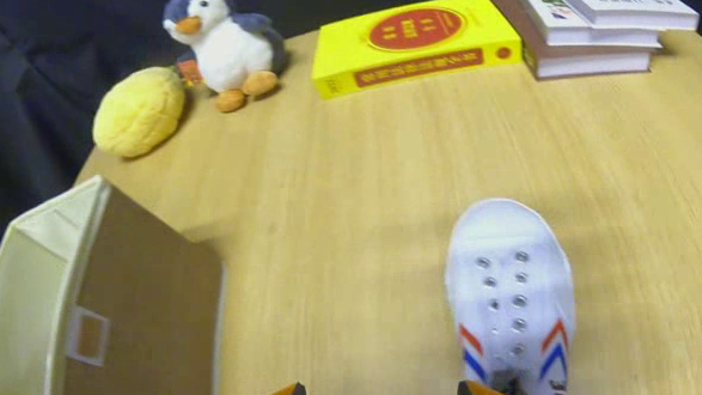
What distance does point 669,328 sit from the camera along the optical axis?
20.6cm

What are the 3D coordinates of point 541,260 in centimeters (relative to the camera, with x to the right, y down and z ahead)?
(12.1, 4.4, 22.6)

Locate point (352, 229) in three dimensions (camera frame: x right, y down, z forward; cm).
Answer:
(0.1, 3.3, 35.7)

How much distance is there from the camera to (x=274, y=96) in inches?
21.82

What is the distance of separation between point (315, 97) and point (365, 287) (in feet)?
1.045

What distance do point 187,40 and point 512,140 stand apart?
0.466 meters

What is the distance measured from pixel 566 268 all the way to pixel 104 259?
1.023 feet

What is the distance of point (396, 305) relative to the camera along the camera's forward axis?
0.296m

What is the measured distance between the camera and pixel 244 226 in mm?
405

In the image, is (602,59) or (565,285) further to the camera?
(602,59)

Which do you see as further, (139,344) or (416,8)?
(416,8)

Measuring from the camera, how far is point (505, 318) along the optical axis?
208 millimetres

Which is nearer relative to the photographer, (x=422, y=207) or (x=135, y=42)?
(x=422, y=207)

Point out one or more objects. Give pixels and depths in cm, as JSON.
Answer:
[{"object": "flat yellow book", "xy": [416, 44], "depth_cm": 46.0}, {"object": "white canvas shoe", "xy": [512, 290], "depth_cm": 21.8}, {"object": "yellow round plush", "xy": [139, 111], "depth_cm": 52.5}, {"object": "cream fabric storage box", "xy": [75, 336], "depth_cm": 18.5}, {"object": "round wooden table", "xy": [339, 194], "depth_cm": 38.9}, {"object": "penguin plush", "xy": [225, 47], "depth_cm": 50.9}]

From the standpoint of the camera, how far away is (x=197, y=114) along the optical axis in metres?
0.604

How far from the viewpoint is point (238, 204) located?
16.94 inches

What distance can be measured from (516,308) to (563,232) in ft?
0.380

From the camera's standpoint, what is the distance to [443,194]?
348mm
